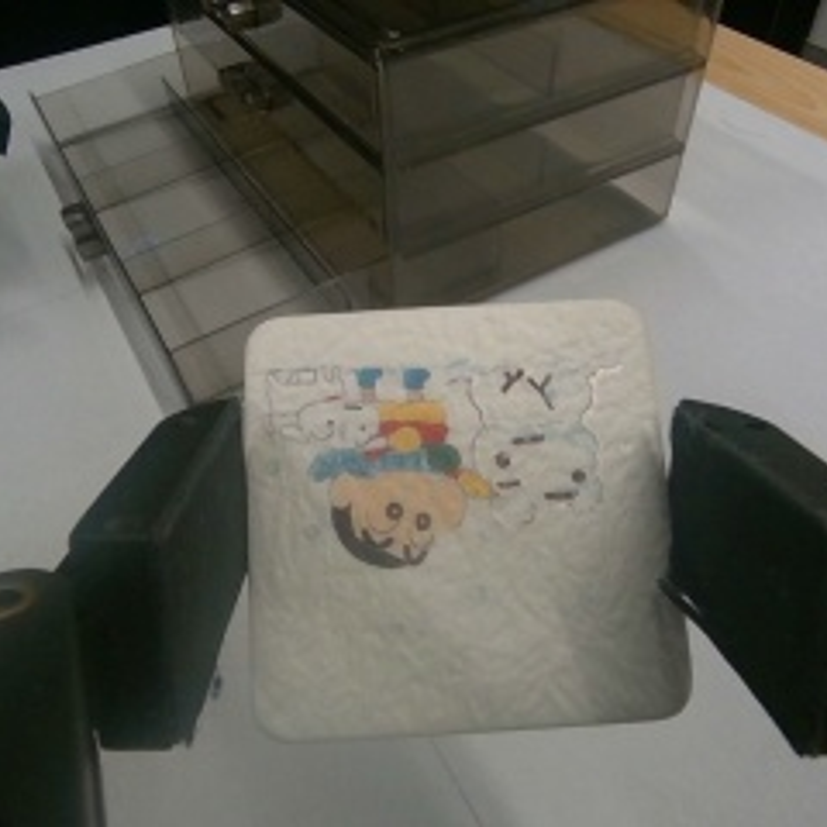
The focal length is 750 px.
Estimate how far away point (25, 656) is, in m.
0.059
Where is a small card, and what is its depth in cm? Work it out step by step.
Position in the image: (456, 470)
Edges: (449, 307), (474, 727)
Span in the image = √((474 - 449)² + (727 - 307)²) = 421 px
Actual span ≈ 5.1 cm
Distance = focal length · actual span / span in the image = 750 · 5.1 / 421 = 9.1 cm
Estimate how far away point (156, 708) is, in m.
0.070
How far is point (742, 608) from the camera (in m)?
0.079
